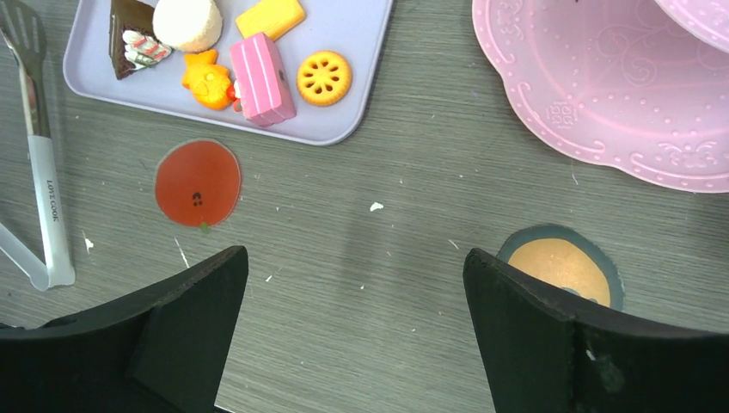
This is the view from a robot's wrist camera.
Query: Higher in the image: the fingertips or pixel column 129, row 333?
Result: the fingertips
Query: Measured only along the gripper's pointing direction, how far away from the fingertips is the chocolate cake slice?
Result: about 23.0 cm
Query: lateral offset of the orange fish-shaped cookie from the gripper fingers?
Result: 12.6 cm left
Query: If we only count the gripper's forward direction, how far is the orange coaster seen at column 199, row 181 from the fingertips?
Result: about 14.9 cm
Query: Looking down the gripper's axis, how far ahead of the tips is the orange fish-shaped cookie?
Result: about 20.3 cm
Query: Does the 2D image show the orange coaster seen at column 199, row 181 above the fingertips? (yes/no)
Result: yes
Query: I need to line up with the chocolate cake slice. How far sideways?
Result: 18.9 cm left
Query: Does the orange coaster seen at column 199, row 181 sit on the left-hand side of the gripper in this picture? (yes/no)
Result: yes
